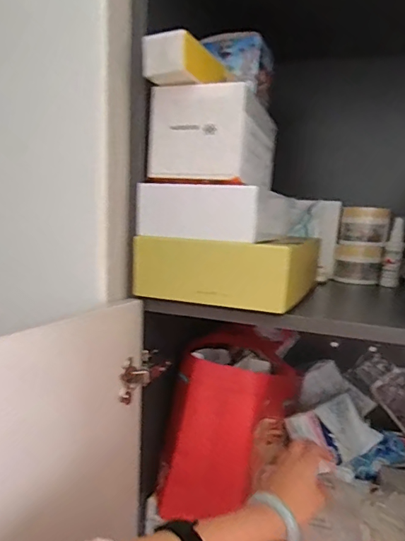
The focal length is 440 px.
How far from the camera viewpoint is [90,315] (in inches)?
18.75

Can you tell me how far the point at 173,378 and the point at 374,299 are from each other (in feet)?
1.323

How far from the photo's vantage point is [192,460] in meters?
0.613

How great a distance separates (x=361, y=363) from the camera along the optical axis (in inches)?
35.01

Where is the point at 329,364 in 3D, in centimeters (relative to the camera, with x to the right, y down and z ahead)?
(23.8, 18.0, 81.7)

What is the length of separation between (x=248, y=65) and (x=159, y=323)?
0.381 meters

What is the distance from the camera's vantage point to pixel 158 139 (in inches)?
21.90

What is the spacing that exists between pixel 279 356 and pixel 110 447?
389mm

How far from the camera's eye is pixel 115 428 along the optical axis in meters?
0.533

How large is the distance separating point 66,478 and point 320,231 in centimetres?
62.7

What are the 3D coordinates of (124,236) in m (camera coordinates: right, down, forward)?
(-0.103, -0.041, 0.587)

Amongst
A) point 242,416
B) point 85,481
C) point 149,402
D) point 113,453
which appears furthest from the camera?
point 149,402

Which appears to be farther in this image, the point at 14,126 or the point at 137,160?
the point at 14,126

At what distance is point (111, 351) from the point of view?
1.691 ft

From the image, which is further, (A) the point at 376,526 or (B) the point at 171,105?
(A) the point at 376,526

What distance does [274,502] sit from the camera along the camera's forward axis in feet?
1.531

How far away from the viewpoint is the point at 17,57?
67.3 cm

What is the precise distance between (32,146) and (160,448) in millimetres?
541

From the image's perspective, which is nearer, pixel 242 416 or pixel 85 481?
pixel 85 481

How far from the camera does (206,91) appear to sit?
0.540 metres

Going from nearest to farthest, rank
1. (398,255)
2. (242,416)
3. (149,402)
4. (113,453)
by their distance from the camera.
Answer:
(113,453) → (242,416) → (149,402) → (398,255)

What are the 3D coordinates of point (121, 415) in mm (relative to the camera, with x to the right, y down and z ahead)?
(-106, 191, 551)

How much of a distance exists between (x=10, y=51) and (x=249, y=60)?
338mm
